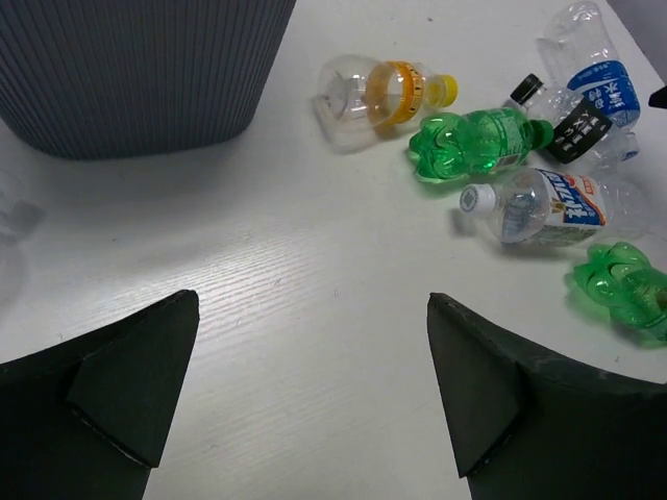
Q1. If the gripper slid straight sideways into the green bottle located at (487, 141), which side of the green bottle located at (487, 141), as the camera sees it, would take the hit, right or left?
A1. left

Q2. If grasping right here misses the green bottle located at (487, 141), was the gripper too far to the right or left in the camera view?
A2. left

